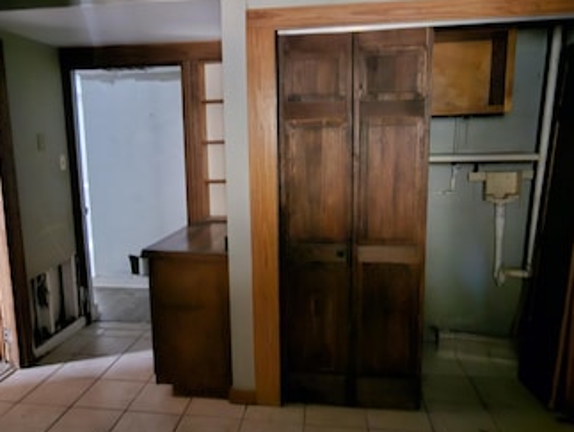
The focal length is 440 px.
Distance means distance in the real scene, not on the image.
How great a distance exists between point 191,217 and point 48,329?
130 cm

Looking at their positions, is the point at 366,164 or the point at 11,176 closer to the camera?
the point at 366,164

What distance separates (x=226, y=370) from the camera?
2480 mm

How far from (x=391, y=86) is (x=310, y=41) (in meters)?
0.45

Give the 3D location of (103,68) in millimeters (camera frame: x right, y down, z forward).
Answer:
(-1385, -1105, 3256)

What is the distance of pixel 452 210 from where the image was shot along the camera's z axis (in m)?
2.91

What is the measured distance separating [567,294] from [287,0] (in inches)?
79.0

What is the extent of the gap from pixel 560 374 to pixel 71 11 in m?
3.21

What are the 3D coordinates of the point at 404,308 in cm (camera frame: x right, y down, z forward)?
(59, 48, 233)

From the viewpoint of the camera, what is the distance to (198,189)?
11.1 feet

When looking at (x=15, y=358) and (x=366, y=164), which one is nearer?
(x=366, y=164)

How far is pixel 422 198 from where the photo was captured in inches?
87.5

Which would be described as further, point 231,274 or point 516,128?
point 516,128

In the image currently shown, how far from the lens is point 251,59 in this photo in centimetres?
216

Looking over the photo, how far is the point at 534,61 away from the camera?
9.03ft

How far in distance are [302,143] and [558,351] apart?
66.6 inches

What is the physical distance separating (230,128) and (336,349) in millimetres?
1284

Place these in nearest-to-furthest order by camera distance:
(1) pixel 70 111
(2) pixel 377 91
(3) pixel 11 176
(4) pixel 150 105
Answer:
(2) pixel 377 91 < (3) pixel 11 176 < (1) pixel 70 111 < (4) pixel 150 105

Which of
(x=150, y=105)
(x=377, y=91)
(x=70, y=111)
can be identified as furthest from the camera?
(x=150, y=105)

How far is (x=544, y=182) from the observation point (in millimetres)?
2719

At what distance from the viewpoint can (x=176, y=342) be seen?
2.49 m

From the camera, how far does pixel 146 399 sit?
98.2 inches

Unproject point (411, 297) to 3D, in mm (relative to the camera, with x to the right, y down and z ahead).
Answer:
(623, 417, 2313)
